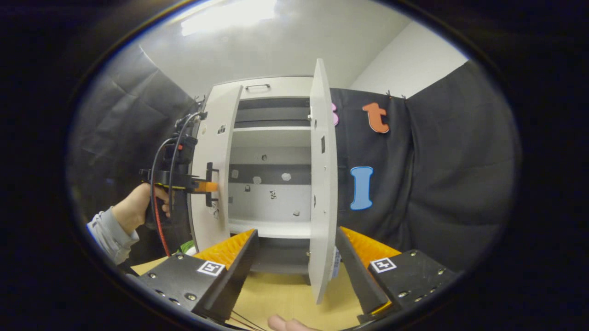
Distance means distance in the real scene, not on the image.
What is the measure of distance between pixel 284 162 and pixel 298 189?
0.145 metres

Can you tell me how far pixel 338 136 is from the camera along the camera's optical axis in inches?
31.67

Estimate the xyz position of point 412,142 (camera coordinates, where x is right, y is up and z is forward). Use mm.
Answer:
(785, 201, 747)

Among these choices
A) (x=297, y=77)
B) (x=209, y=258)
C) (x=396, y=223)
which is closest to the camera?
(x=209, y=258)

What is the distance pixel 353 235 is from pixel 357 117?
89.1cm

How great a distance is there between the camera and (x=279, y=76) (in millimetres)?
481

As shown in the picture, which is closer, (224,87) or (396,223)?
(224,87)

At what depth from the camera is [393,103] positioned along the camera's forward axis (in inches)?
31.81

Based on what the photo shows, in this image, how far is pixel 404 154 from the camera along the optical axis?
740 millimetres

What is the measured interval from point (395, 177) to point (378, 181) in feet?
0.374

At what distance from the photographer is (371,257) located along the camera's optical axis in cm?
8.2

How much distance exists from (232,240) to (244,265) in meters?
0.033

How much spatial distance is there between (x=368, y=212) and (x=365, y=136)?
509mm

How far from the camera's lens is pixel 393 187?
72.9 centimetres

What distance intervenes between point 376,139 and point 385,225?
60.1cm

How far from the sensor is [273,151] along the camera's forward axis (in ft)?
2.193

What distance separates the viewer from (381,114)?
0.812m

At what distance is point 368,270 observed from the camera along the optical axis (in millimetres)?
65

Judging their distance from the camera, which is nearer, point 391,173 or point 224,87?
point 224,87

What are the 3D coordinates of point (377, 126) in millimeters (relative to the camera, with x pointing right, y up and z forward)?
(517, 306, 800)

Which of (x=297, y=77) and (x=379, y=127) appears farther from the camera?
(x=379, y=127)

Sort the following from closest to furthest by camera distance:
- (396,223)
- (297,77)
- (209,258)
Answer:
(209,258)
(297,77)
(396,223)

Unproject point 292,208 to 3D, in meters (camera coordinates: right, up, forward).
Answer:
(-0.011, -0.191, 0.620)
